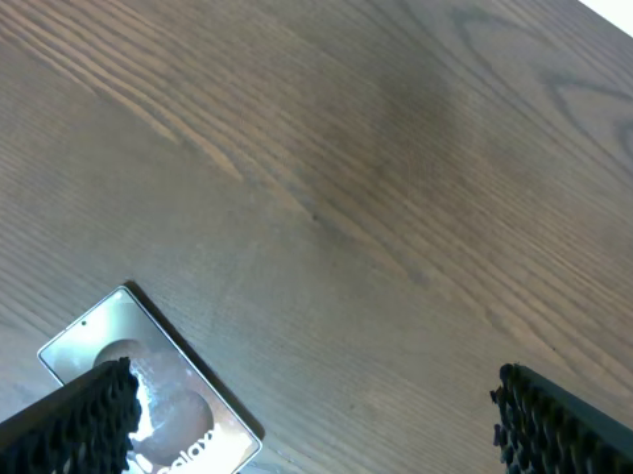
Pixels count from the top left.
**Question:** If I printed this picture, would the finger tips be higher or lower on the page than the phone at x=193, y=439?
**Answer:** Higher.

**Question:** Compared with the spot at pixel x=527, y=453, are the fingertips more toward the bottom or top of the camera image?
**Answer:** Top.

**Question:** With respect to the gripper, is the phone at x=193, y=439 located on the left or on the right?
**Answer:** Left!

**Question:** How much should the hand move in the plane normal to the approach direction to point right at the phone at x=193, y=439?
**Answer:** Left: 0.099 metres, down: 0.205 metres.

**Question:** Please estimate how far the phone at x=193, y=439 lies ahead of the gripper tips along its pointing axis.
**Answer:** 0.149 metres.

